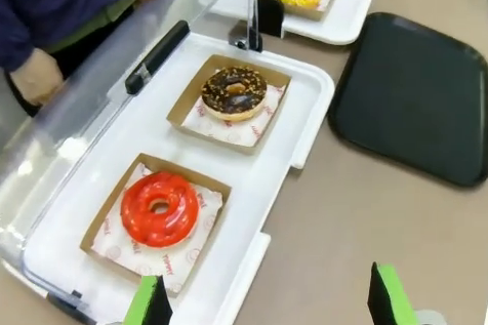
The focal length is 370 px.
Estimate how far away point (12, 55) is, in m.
0.57
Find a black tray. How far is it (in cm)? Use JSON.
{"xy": [411, 99], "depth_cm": 54.5}
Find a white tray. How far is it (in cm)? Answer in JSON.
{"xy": [206, 307], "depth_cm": 38.3}
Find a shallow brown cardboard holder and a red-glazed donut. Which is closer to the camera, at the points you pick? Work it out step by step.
Shallow brown cardboard holder: at (275, 78), depth ~ 54.3 cm
Red-glazed donut: at (154, 230), depth ~ 40.0 cm
Depths: 40.0 < 54.3
Closer to the camera: red-glazed donut
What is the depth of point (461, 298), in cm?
38.0
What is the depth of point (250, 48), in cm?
56.2
